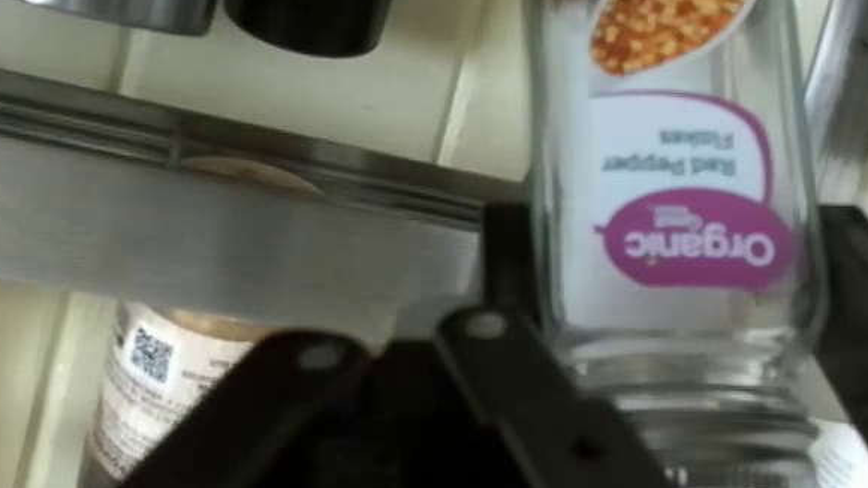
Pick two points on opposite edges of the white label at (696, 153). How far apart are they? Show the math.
Physical span ≈ 2.3 cm
Edges: (599, 157), (765, 151)
Span in pixels = √((765 − 599)² + (157 − 151)²) = 166 px
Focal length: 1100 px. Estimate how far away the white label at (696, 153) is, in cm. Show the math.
Distance from the camera = focal length × physical span / span in pixels = 1100 × 2.3 / 166 = 15.2 cm
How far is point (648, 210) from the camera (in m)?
0.154
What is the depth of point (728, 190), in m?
0.154
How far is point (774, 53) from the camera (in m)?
0.159
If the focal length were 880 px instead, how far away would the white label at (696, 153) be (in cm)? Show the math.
Distance from the camera = focal length × physical span / span in pixels = 880 × 2.3 / 166 = 12.2 cm
